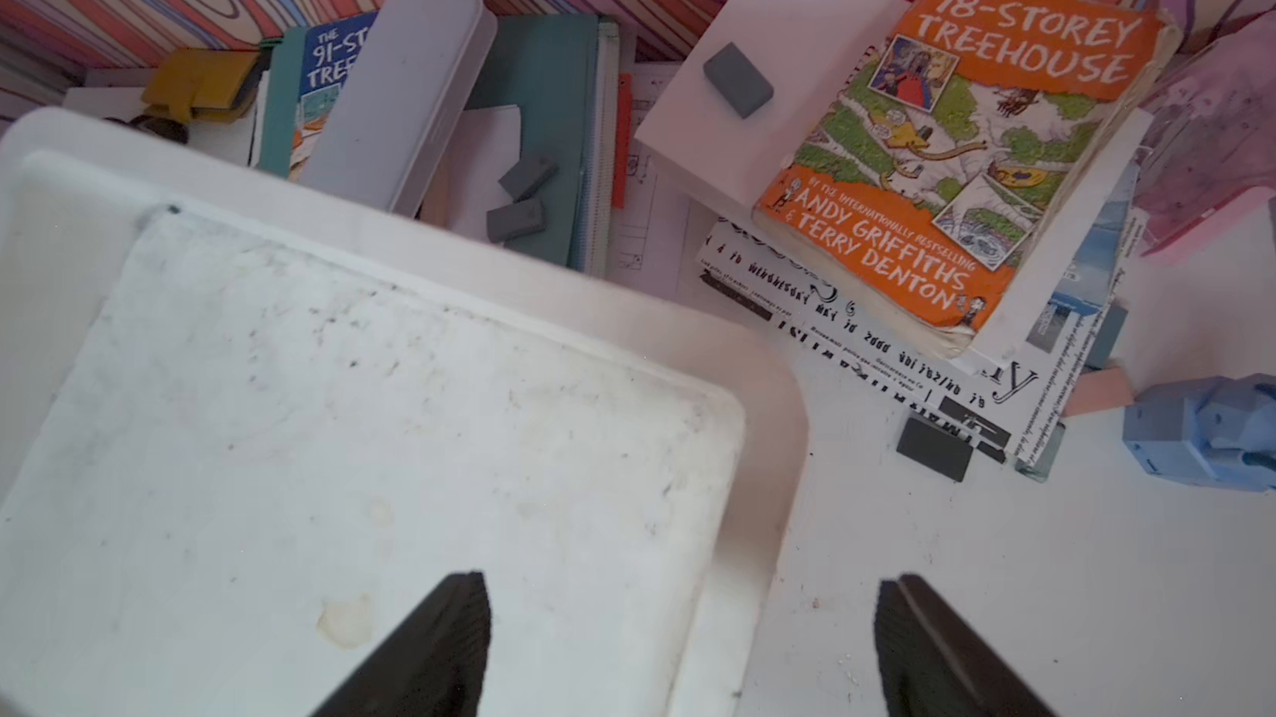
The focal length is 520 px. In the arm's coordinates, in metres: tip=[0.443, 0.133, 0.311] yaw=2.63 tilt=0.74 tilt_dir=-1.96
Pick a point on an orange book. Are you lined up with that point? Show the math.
Orange book: pixel (973, 115)
Spot straight below the gripper: (707, 577)
Gap right in the image ≈ 0.136 m
Gap up in the image ≈ 0.198 m
Image right, in the arm's axes = (cos(yaw), sin(yaw)) = (cos(2.63), sin(2.63)) = (-0.872, 0.490)
Image up, in the arm's axes = (-sin(yaw), cos(yaw)) = (-0.490, -0.872)
Move = gap right × image right + gap up × image up = 0.136 × (-0.872, 0.490) + 0.198 × (-0.490, -0.872) = (-0.216, -0.106) m
Goal = tip + move = (0.443, 0.133) + (-0.216, -0.106) = (0.227, 0.027) m
Length of the move = √((-0.216)² + (-0.106)²) = 0.241 m
Lined up (within 0.02 m)? 0.241 ≥ 0.02, so no
